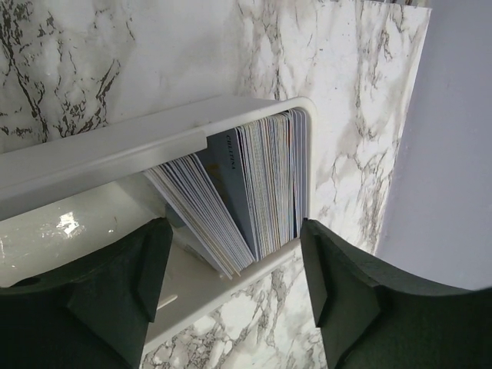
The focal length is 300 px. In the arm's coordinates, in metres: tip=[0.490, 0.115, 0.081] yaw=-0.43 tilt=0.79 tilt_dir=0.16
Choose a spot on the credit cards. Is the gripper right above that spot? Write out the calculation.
Credit cards: at (250, 181)
Where the gripper would land: (228, 222)
Gap right in the image: about 0.011 m
Gap up in the image: about 0.021 m
Image right, in the arm's axes = (cos(yaw), sin(yaw)) = (cos(-0.43), sin(-0.43)) = (0.909, -0.417)
Image up, in the arm's axes = (-sin(yaw), cos(yaw)) = (0.417, 0.909)
Move = gap right * image right + gap up * image up = 0.011 * (0.909, -0.417) + 0.021 * (0.417, 0.909) = (0.019, 0.015) m
New position = tip + move = (0.490, 0.115) + (0.019, 0.015) = (0.509, 0.130) m
Length of the move = sqrt(0.019^2 + 0.015^2) = 0.024 m
Lined up (within 0.02 m)? 0.024 >= 0.02, so no
